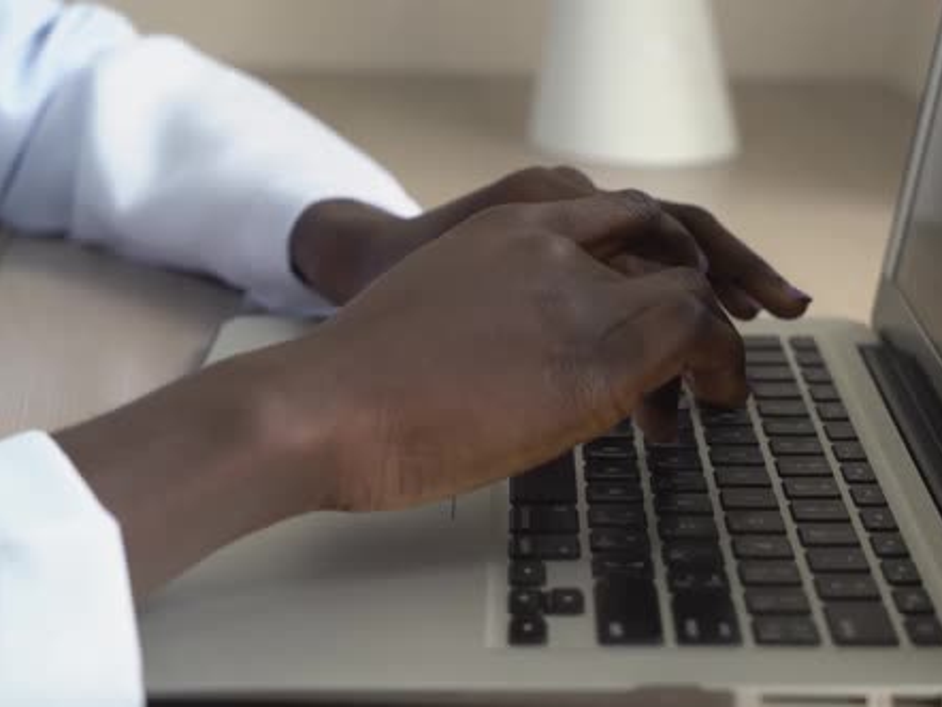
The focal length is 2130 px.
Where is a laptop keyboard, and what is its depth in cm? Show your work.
Pixel: (725, 529)
Edges: (512, 541), (891, 516)
Apparent size = √((891 − 512)² + (541 − 516)²) = 380 px
True size ≈ 10.5 cm
Distance = focal length × true size / apparent size = 2130 × 10.5 / 380 = 58.9 cm
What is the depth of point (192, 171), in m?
0.816
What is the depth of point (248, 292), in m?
0.795
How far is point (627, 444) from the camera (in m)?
0.654
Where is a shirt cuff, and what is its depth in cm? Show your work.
Pixel: (282, 226)
Edges: (248, 288), (380, 169)
Apparent size = √((380 − 248)² + (288 − 169)²) = 178 px
True size ≈ 6.6 cm
Distance = focal length × true size / apparent size = 2130 × 6.6 / 178 = 79.0 cm
